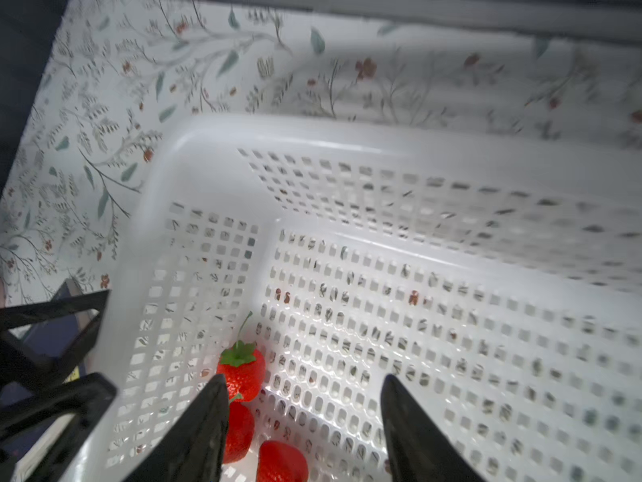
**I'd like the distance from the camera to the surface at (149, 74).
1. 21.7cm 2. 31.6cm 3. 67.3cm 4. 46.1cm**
2

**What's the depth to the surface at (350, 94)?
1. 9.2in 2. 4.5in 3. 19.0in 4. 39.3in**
1

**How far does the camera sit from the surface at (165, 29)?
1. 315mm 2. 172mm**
1

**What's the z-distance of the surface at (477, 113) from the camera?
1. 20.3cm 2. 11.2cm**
1

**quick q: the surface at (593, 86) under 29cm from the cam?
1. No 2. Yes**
2

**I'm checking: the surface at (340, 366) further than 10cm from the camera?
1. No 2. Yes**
2

